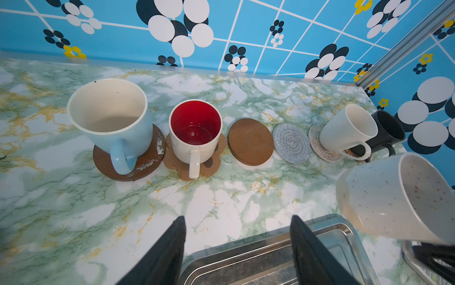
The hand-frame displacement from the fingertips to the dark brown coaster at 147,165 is 15.8 cm to the left, 8.9 cm down and 17.0 cm forward.
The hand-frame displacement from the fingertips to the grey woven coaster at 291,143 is 14.2 cm to the right, 11.2 cm down and 28.4 cm forward.
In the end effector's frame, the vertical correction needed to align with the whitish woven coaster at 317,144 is 12.6 cm down.
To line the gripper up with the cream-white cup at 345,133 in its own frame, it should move 24.0 cm to the right and 6.9 cm down.
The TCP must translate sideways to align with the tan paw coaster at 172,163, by 12.0 cm to the left.
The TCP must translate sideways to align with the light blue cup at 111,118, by 19.8 cm to the left.
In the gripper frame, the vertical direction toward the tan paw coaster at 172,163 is down.
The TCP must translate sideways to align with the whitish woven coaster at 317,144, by 21.8 cm to the right.
